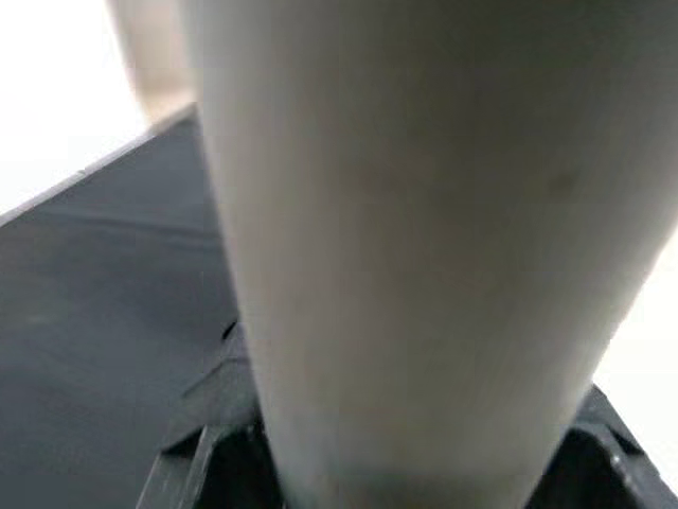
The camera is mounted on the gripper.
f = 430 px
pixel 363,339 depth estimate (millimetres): 53
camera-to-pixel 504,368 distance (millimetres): 54
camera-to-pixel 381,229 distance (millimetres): 46
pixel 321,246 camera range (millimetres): 48
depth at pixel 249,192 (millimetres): 49
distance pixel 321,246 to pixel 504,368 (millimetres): 28
